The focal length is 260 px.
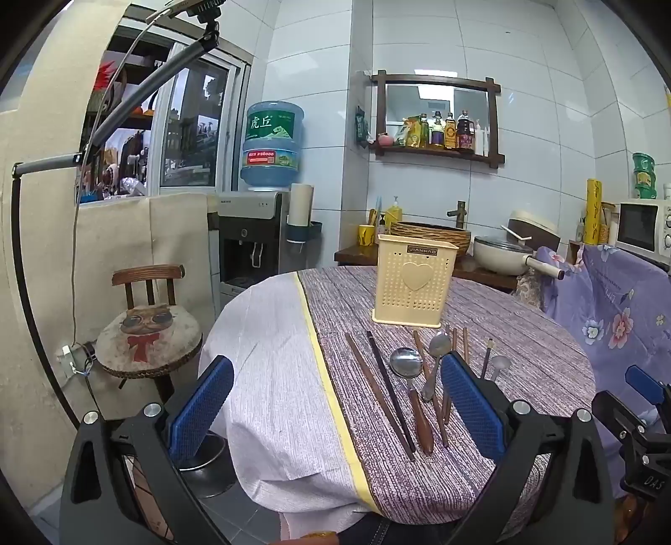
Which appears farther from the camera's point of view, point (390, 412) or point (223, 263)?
point (223, 263)

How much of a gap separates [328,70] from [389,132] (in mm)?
516

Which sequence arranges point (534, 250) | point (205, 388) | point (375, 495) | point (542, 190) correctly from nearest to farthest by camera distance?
point (205, 388), point (375, 495), point (534, 250), point (542, 190)

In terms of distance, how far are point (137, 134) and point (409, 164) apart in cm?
137.0

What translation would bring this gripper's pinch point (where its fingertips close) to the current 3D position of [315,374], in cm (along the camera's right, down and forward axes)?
(-2.5, 8.1, 17.7)

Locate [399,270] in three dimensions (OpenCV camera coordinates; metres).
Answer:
(0.107, -0.019, 0.426)

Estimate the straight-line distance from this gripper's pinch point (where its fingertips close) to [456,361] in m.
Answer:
0.062

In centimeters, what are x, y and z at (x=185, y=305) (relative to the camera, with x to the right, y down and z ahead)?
(-62.7, 10.1, 94.1)

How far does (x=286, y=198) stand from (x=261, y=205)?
0.328ft

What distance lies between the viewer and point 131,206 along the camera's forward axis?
2.096 feet

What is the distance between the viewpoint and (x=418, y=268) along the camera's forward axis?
419mm

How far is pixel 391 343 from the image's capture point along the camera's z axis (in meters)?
0.391

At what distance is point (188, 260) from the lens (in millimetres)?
931

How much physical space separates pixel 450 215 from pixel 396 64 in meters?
1.011

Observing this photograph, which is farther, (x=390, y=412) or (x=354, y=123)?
(x=354, y=123)

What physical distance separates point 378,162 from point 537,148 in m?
0.972

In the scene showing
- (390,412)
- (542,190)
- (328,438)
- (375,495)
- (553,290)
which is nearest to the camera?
(375,495)

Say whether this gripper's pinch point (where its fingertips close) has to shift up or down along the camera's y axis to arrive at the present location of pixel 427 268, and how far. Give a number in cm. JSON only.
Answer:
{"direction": "up", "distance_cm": 5.6}

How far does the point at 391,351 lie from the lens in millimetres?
368

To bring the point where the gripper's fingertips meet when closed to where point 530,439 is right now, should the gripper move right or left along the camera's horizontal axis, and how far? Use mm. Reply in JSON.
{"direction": "right", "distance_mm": 53}

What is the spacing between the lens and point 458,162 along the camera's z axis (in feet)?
3.892

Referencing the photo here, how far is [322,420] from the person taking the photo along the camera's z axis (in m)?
0.232

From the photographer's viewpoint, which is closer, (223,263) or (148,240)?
(148,240)

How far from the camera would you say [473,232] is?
125.6cm

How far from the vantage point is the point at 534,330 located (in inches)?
16.88

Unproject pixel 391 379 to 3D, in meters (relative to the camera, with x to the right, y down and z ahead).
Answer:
(0.070, 0.123, 0.304)

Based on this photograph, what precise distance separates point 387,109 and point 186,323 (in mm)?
1470
